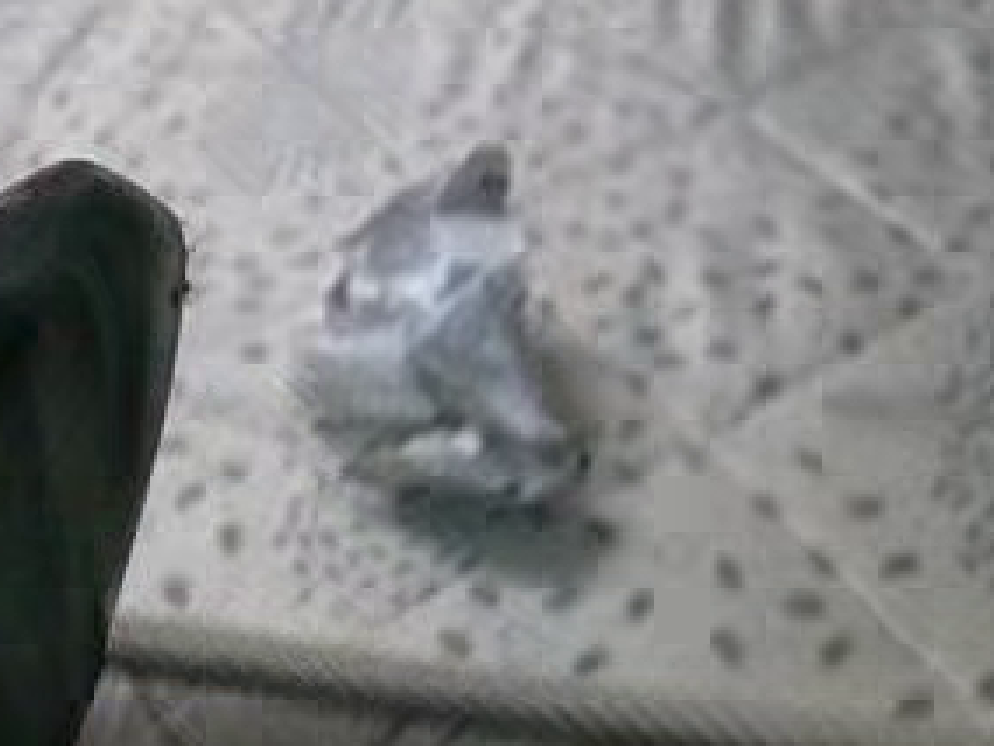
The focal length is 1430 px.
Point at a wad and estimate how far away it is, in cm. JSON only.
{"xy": [442, 344], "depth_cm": 30.2}
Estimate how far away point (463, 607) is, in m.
0.304
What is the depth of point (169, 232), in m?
0.100
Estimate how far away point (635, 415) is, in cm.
34.4
